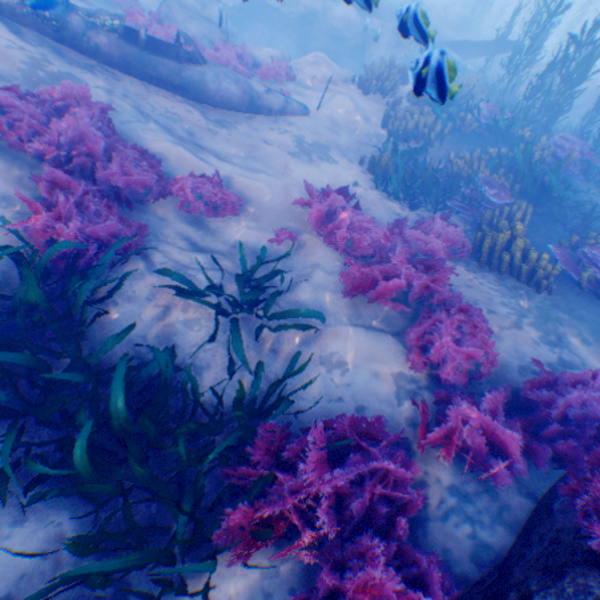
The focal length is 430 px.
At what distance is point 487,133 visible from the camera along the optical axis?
1145cm

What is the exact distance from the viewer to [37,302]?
16.1 feet

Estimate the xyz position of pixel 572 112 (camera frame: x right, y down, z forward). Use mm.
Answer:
(14704, -10119, 21334)

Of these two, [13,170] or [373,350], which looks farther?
[13,170]

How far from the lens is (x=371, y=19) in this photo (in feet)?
62.6

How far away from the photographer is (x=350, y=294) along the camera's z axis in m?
6.20

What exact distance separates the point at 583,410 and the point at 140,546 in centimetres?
431

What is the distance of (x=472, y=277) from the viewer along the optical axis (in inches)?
291

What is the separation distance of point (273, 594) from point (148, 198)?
5441 millimetres

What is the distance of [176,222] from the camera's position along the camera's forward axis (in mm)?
6586

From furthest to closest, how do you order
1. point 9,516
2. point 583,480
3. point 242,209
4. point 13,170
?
point 242,209, point 13,170, point 9,516, point 583,480

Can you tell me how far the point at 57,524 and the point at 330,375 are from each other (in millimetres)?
2879

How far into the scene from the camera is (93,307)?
5.07 metres

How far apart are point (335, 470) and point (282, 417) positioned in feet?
3.55

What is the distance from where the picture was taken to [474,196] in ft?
29.6

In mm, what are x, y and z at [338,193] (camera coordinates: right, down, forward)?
(756, -2074, 7981)

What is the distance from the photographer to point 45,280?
505 centimetres

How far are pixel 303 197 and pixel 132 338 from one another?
14.5 ft

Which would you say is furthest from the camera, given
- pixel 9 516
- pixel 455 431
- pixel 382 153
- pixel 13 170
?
pixel 382 153

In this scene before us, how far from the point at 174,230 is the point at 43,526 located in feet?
13.0

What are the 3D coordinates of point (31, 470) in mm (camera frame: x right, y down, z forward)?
(-2104, 1311, 3613)

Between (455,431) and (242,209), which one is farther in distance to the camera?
(242,209)

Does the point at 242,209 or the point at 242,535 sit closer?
the point at 242,535
